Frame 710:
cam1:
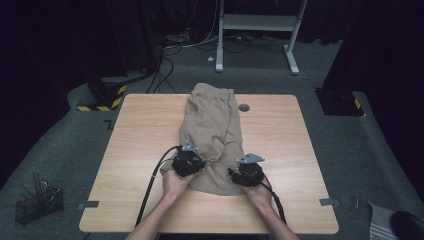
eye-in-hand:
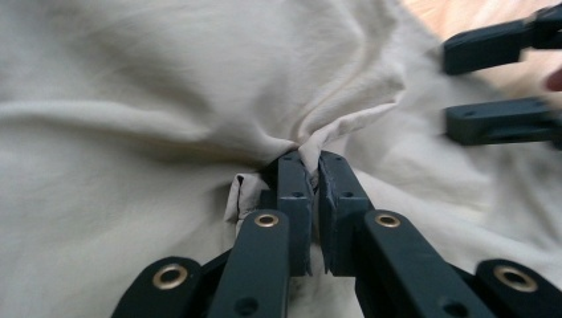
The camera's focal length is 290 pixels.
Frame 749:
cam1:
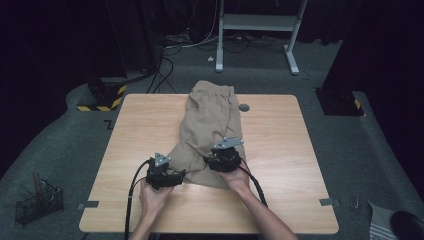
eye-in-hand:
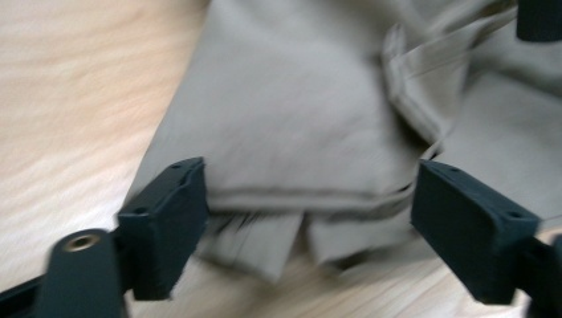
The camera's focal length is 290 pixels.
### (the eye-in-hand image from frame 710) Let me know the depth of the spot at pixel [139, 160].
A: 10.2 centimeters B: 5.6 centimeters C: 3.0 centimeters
A

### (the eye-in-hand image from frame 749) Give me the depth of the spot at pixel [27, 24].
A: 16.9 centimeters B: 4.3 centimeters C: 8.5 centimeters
A

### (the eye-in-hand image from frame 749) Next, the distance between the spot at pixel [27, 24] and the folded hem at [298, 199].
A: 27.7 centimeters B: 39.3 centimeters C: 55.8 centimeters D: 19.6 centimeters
D

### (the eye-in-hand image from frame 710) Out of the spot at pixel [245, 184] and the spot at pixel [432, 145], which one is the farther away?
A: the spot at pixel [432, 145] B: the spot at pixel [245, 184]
A

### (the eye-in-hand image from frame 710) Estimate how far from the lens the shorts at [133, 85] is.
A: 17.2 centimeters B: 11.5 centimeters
B

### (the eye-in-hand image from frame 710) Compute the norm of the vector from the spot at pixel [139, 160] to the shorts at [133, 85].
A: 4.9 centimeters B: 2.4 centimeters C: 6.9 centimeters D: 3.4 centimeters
D

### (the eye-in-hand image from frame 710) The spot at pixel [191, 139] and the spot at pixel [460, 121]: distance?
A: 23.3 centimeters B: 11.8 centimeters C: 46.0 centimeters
B

